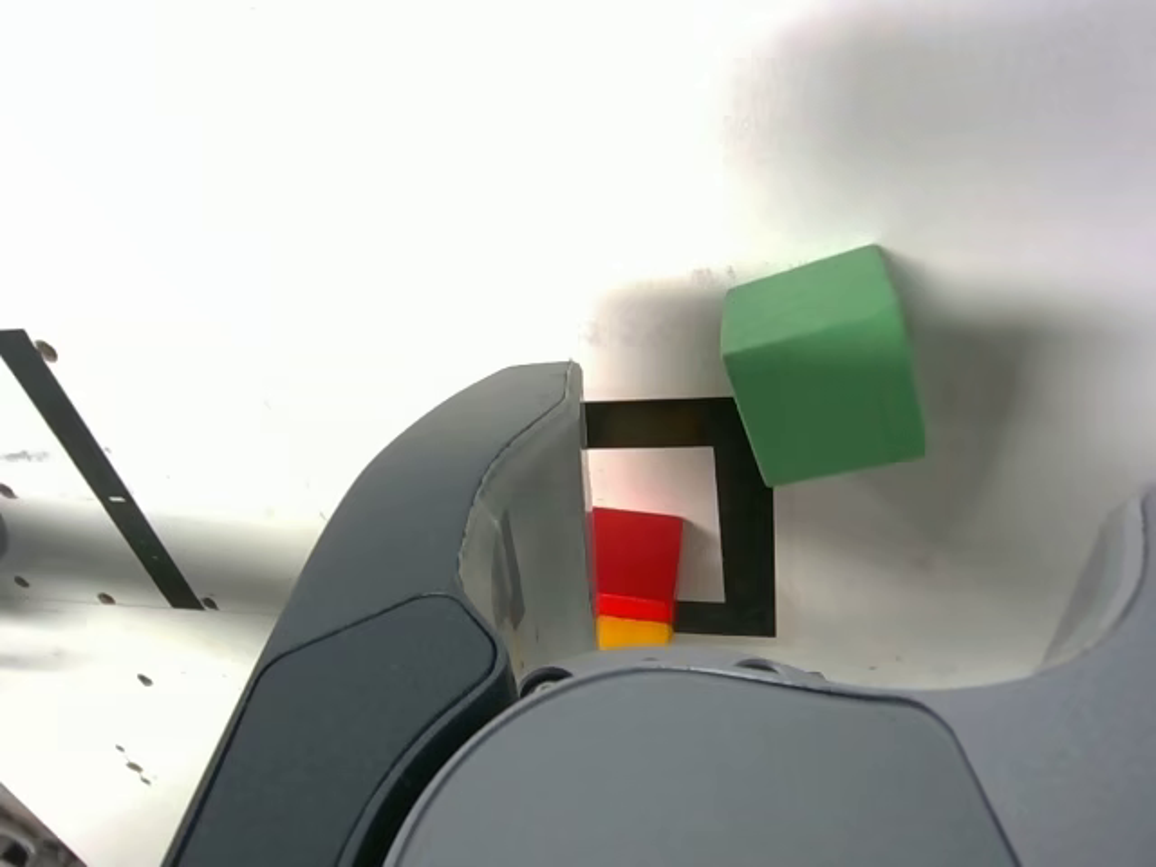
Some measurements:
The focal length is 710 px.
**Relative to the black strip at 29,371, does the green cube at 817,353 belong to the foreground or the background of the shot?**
the foreground

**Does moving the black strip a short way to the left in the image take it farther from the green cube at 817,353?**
yes

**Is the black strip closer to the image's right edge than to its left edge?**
no

